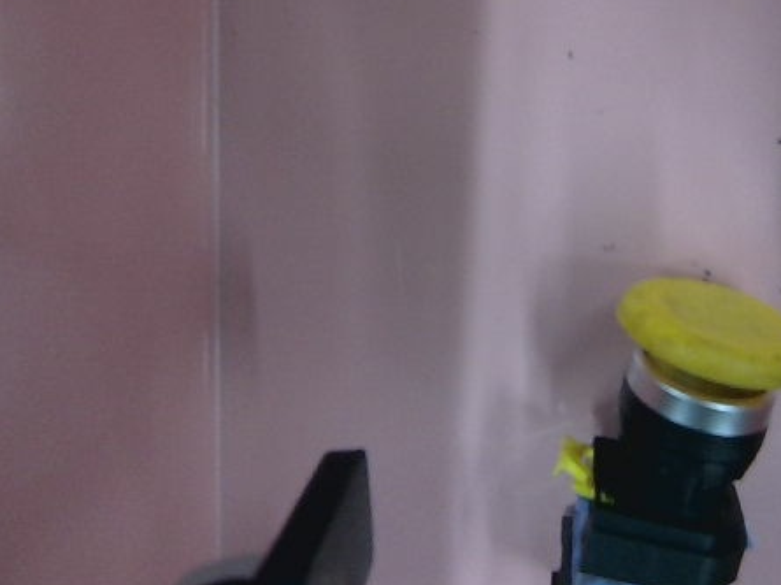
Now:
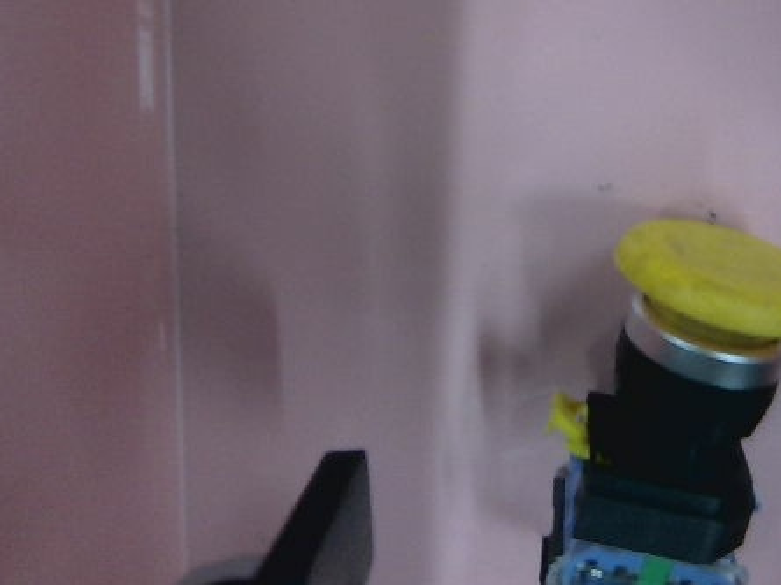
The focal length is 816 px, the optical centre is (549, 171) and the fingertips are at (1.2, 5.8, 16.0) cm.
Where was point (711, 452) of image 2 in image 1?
[706, 493]
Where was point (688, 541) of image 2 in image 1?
[685, 576]
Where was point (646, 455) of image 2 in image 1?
[647, 496]
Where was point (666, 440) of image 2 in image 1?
[664, 481]
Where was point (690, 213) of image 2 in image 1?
[686, 271]
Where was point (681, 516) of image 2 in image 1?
[678, 552]
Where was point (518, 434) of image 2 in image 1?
[530, 474]
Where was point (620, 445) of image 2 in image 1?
[623, 485]
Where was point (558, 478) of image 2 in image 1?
[567, 517]
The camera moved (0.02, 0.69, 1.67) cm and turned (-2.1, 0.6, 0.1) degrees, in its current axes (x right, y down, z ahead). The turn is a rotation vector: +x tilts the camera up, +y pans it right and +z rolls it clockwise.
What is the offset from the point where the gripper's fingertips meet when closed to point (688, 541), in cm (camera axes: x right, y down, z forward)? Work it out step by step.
Match in image 1: (685, 576)
Lens distortion: small
Without the rotation = (685, 576) rotated by (2.1, -0.6, -0.1) degrees = (675, 539)
Disparity in x = 675 − 688 = -13 px
Pixels from centre = 675 − 549 = 126 px
Depth = (focal length × move right − pixels from centre × move ahead) / disparity = (816 × 0.02 − 126 × 1.67) / (-13) = (16.32 − 210.42) / (-13) = -194.1 / (-13) = 14.9 cm
Right of the camera = (x − centre x) × depth / focal length = (688 − 549) × 14.9 / 816 = 2.5 cm
Down from the camera = (y − centre y) × depth / focal length = (541 − 171) × 14.9 / 816 = 6.8 cm
Offset = (right, down, depth) − fingertips = (2.5, 6.8, 14.9) − (1.2, 5.8, 16.0) = (1.3, 1.0, -1.1) cm
Is that point where the fingertips would close? yes
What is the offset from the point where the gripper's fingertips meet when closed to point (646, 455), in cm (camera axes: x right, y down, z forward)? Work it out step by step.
Match in image 1: (647, 496)
Lens distortion: small
Without the rotation = (647, 496) rotated by (2.1, -0.6, -0.1) degrees = (638, 461)
Disparity in x = 638 − 646 = -8 px, too small to triangulate
Depth ≈ 14.4 cm
Right of the camera = (x − centre x) × depth / focal length = (646 − 549) × 14.4 / 816 = 1.7 cm
Down from the camera = (y − centre y) × depth / focal length = (455 − 171) × 14.4 / 816 = 5.0 cm
Offset = (right, down, depth) − fingertips = (1.7, 5.0, 14.4) − (1.2, 5.8, 16.0) = (0.5, -0.8, -1.6) cm
Is that point where the fingertips would close? yes
